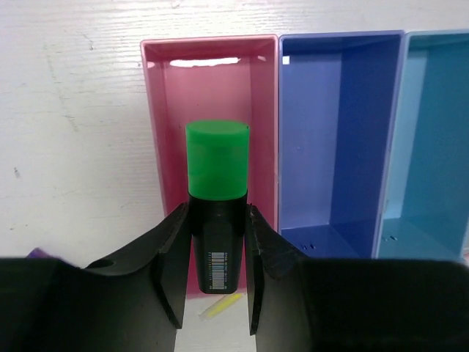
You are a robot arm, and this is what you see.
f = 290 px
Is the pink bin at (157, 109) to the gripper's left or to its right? left
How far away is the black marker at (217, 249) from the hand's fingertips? about 2.1 cm
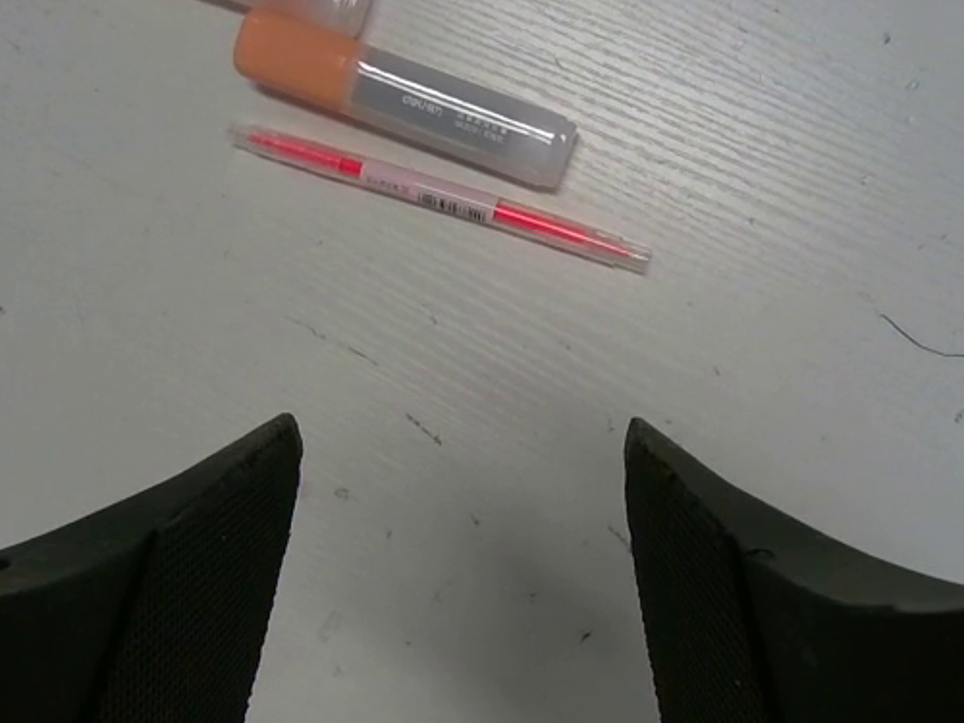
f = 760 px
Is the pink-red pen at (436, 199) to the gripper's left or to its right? left
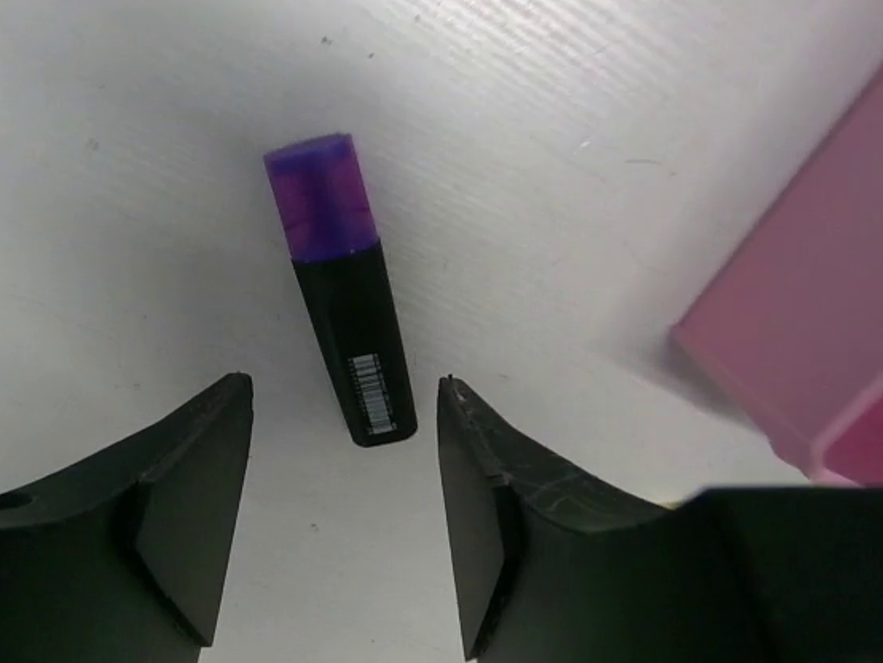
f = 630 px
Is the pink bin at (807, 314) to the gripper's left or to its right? right
